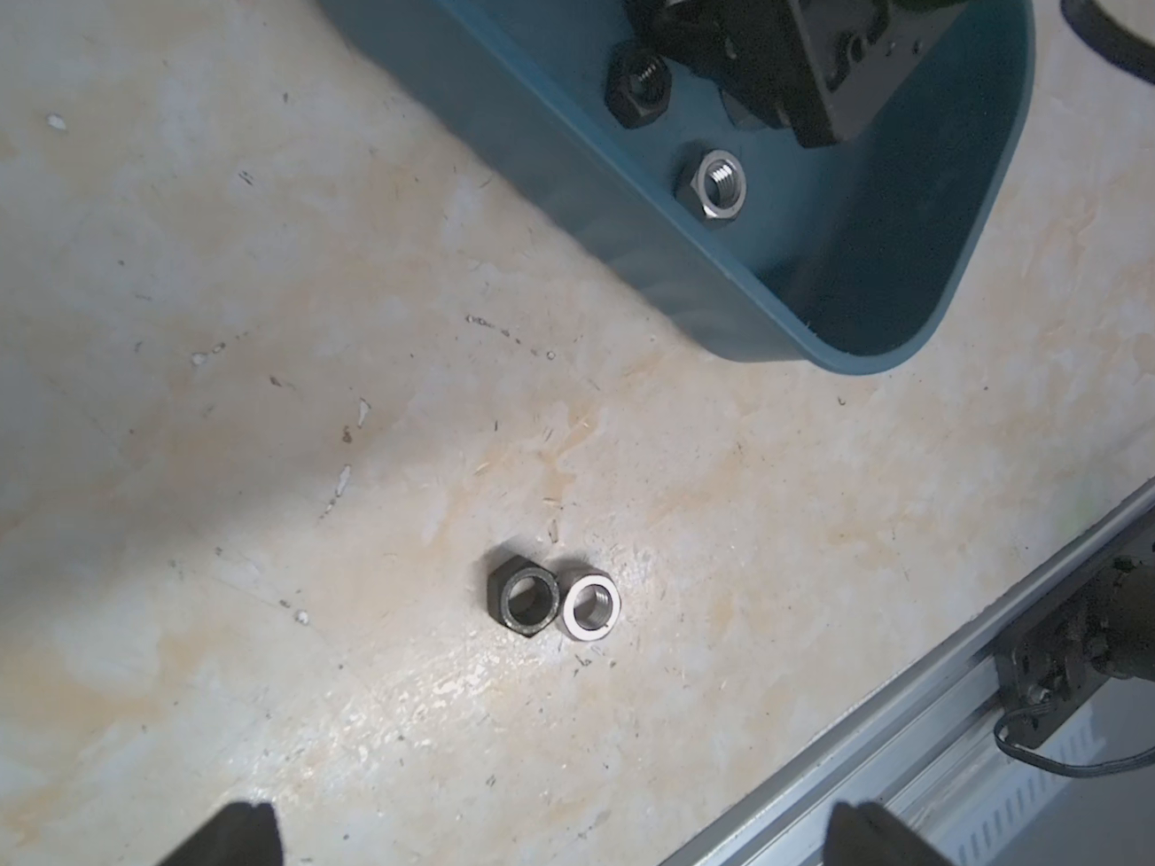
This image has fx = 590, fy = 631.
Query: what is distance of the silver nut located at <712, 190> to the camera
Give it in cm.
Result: 23.3
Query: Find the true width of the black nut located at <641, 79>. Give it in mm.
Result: 24
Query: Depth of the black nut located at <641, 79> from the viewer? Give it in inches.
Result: 8.2
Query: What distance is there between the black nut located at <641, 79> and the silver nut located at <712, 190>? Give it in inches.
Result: 1.9
